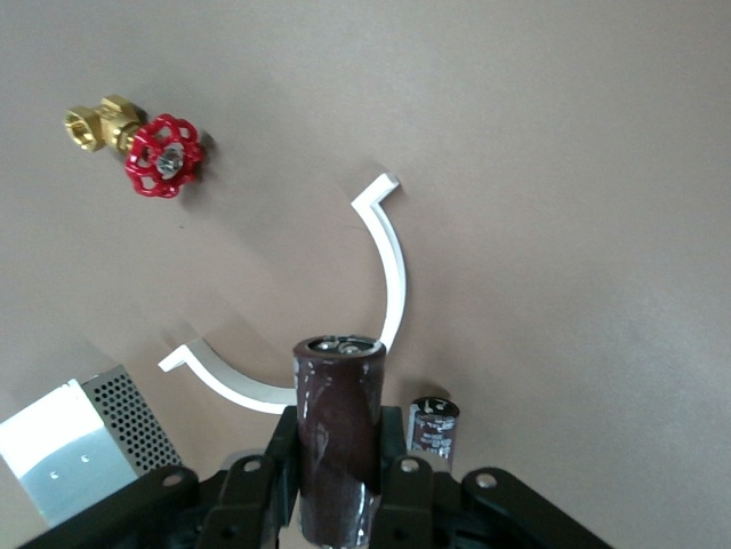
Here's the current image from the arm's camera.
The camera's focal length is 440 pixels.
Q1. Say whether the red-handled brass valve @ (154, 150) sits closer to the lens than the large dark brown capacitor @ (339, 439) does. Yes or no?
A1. No

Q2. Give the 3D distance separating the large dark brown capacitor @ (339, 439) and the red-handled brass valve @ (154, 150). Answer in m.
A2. 0.199

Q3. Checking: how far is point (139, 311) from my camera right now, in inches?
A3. 12.6

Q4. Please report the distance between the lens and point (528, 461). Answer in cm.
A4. 28.4

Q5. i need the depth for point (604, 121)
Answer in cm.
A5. 23.9

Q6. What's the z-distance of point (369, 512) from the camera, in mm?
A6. 141

